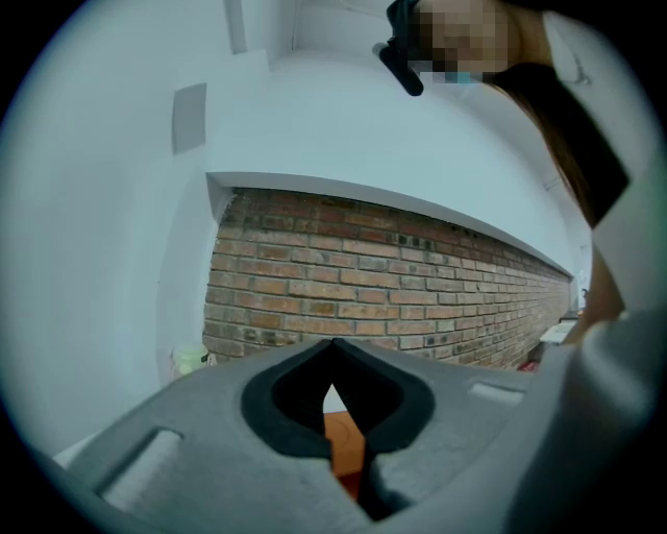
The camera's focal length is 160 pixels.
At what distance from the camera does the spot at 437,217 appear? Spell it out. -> Twenty-four inches
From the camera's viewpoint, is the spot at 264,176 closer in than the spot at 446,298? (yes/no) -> Yes
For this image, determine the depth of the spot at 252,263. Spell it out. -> Twenty inches
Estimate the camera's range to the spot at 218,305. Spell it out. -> Eighteen inches
